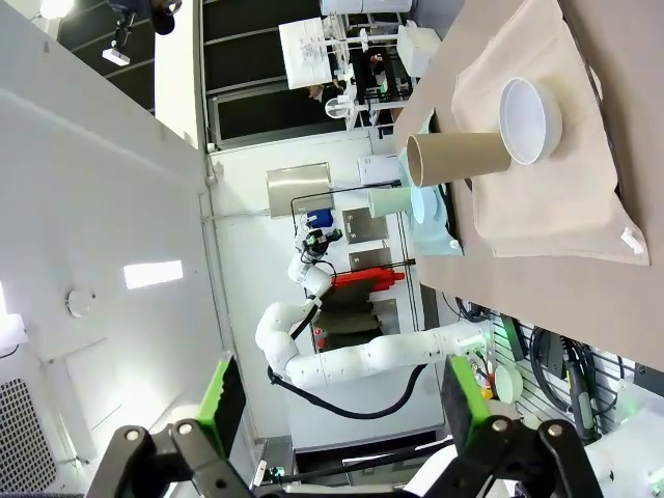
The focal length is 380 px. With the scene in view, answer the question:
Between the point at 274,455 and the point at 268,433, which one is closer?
the point at 274,455

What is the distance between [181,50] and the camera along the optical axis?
3.585m

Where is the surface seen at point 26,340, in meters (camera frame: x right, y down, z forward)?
(-1.379, 0.378, 1.261)

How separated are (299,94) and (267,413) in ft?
12.643

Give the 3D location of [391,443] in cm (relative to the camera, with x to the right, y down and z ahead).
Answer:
(69.4, 223.9, 411.4)

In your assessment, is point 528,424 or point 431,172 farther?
point 528,424

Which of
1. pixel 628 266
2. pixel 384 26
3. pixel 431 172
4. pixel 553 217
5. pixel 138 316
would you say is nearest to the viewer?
pixel 628 266

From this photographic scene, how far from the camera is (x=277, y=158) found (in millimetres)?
4130

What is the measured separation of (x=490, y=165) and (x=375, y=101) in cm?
269.5

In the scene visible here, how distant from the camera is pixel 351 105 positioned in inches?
118.34

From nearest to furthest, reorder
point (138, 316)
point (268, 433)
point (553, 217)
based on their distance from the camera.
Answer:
point (553, 217) → point (138, 316) → point (268, 433)

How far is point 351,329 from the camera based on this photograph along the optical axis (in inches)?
171.73

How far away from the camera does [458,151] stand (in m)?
0.533

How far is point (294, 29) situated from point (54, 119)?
6.680 ft

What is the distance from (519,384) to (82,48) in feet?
16.575

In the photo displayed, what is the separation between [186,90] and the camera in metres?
3.663

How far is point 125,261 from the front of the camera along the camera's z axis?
7.446 ft

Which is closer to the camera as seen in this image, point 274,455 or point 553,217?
point 553,217

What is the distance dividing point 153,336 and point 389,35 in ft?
9.688

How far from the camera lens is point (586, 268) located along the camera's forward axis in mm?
415

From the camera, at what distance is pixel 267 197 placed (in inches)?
164.54

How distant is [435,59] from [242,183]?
11.838 ft

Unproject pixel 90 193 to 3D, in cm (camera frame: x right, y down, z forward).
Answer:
(-144.2, -37.4, 190.0)
